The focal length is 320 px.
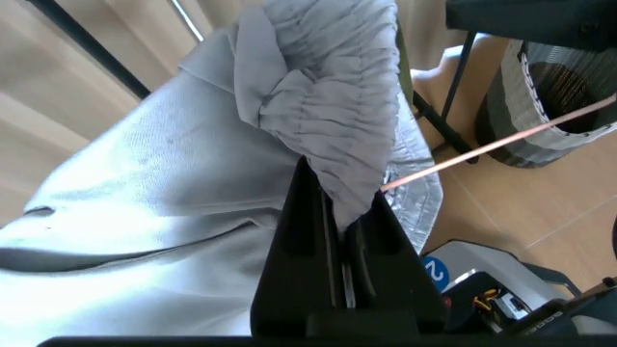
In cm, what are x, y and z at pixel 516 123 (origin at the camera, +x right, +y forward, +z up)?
(64.4, 94.4, 15.4)

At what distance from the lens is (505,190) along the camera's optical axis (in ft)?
3.754

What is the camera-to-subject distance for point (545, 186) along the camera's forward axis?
3.680 feet

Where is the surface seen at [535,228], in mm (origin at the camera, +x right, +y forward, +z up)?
(807, 1081, -193)

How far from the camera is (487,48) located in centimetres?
129.8

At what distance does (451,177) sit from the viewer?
1198 millimetres

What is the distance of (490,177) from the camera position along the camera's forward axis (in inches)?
46.05

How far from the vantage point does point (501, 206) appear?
3.699 ft

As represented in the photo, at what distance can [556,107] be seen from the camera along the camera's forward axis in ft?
3.690

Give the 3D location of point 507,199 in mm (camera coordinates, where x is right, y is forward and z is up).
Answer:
(740, 1133, -92)

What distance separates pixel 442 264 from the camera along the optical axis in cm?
92.2

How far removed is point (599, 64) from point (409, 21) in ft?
2.052

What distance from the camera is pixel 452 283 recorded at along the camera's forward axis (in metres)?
0.860
